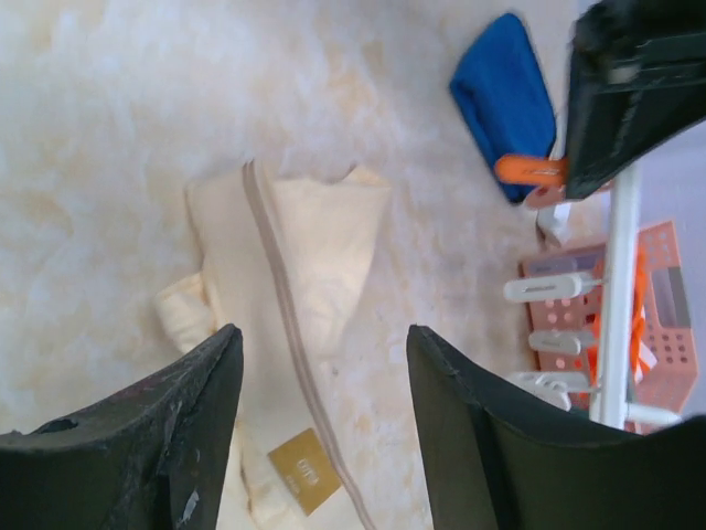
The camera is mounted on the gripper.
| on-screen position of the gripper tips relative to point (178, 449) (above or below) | Above |
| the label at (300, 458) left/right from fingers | Left 1.7 cm |
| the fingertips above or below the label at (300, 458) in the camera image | Above |
